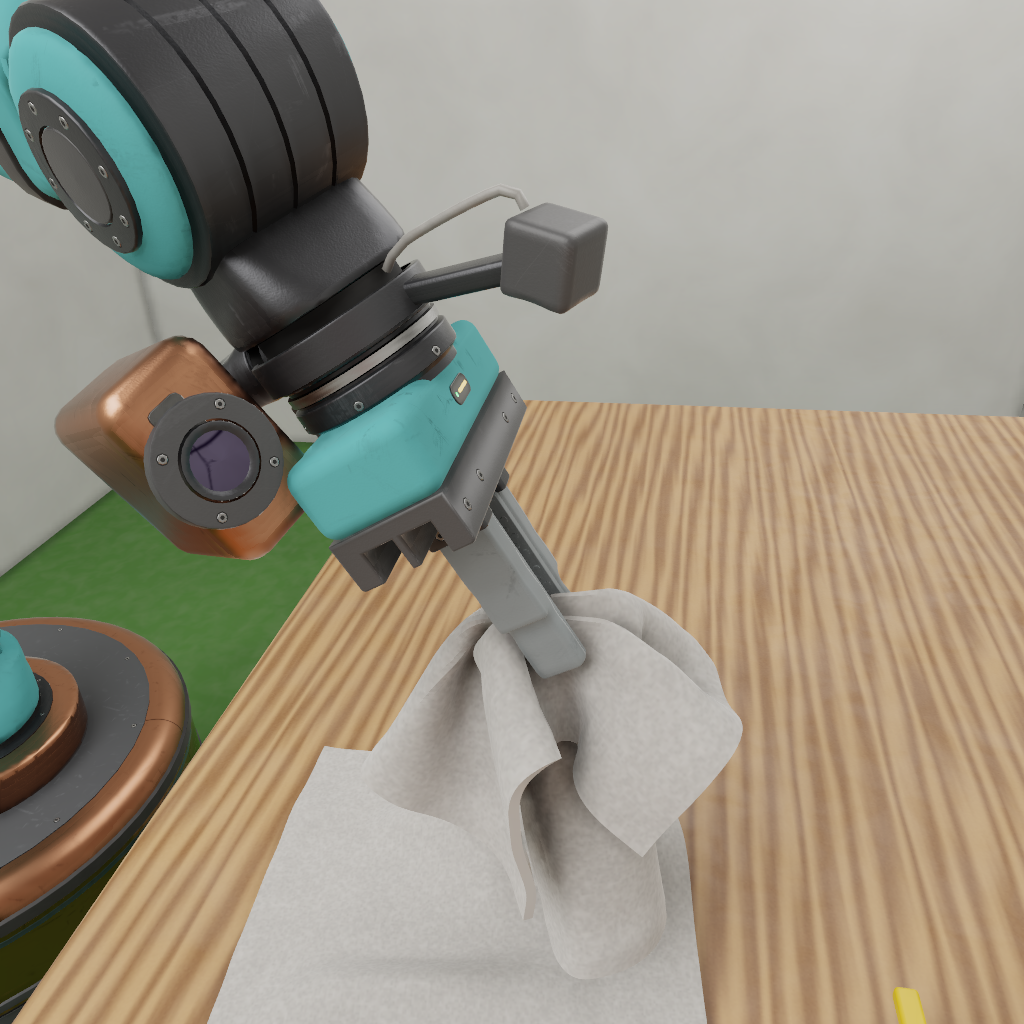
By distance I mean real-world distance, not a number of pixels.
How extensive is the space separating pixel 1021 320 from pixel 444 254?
1.68m

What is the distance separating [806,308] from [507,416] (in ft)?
7.61

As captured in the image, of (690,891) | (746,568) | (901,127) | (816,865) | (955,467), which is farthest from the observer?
(901,127)

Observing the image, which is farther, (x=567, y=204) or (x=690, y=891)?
(x=567, y=204)

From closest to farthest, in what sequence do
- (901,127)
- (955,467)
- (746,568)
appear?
(746,568), (955,467), (901,127)

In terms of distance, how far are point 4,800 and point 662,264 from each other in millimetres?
2085

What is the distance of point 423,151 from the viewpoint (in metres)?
2.37

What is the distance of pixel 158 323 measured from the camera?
9.147ft

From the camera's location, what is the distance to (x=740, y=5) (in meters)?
2.07

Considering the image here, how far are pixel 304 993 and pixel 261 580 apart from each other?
1798mm

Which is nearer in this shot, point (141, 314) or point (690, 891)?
point (690, 891)

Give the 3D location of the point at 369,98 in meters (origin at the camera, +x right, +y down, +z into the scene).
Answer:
(-0.405, -1.176, 2.328)

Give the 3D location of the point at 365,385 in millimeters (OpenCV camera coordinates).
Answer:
(-47, -41, 264)

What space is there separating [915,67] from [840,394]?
880mm

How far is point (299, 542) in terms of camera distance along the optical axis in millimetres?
2307

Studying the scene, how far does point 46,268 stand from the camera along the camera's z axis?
2.30 metres

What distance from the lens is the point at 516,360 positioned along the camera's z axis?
2.63 m

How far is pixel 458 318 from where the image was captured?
259.8 centimetres

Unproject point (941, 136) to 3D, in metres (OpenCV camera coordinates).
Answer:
(1.120, -0.979, 2.135)

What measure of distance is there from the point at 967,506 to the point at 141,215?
2.900ft

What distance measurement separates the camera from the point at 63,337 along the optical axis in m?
2.38

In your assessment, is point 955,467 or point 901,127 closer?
point 955,467

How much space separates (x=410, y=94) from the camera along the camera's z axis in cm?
230.4
